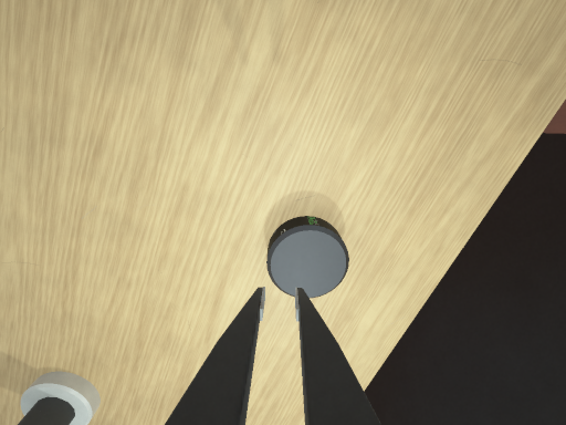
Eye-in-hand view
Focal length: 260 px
Along the viewing direction, how far away is the spot at pixel (29, 297)?
~31.1 centimetres
Along the viewing direction, how far away is the can near (306, 257)?
~26.3 centimetres
Along the viewing direction, how far away is the spot at pixel (437, 423)?
~60.8 centimetres
Along the viewing direction, how far away is the spot at pixel (562, 176)?
~55.1 centimetres
Along the viewing direction, how far away is the spot at pixel (322, 179)?
~27.5 centimetres
Along the viewing direction, how far away is the spot at pixel (6, 113)?
~24.8 centimetres
